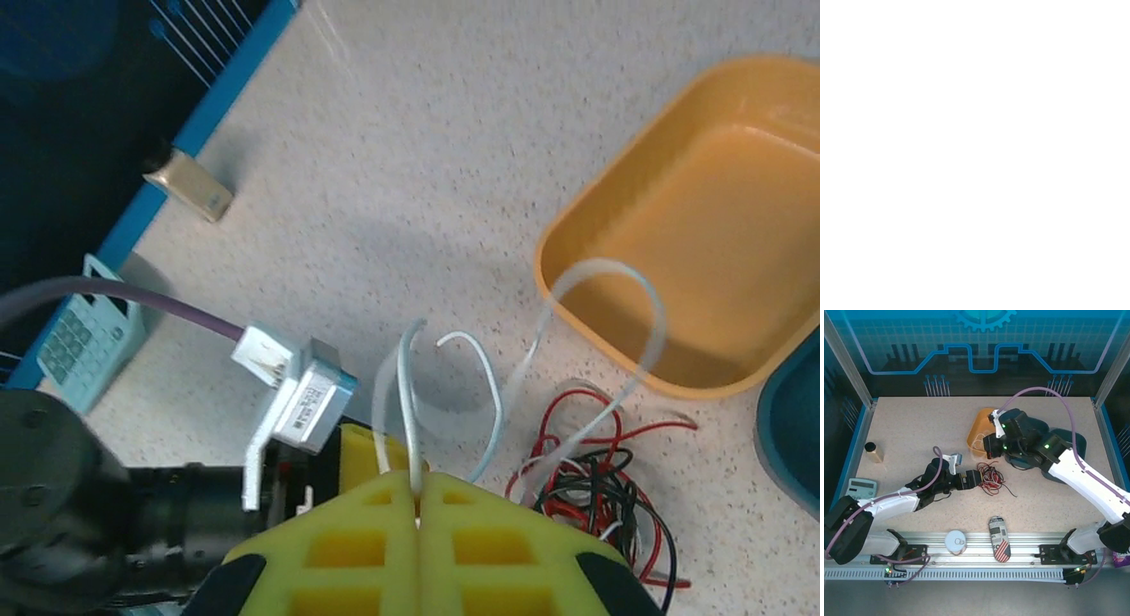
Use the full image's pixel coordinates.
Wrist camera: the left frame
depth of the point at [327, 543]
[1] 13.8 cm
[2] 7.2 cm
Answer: [2] 7.2 cm
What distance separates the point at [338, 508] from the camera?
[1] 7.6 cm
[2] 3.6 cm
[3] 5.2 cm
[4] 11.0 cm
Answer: [1] 7.6 cm
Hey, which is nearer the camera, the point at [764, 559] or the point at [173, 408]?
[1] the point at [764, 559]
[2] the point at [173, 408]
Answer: [1] the point at [764, 559]
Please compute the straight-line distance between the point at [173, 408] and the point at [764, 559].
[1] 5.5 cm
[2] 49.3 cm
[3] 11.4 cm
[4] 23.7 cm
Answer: [2] 49.3 cm
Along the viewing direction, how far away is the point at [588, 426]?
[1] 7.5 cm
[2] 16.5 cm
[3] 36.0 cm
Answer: [3] 36.0 cm
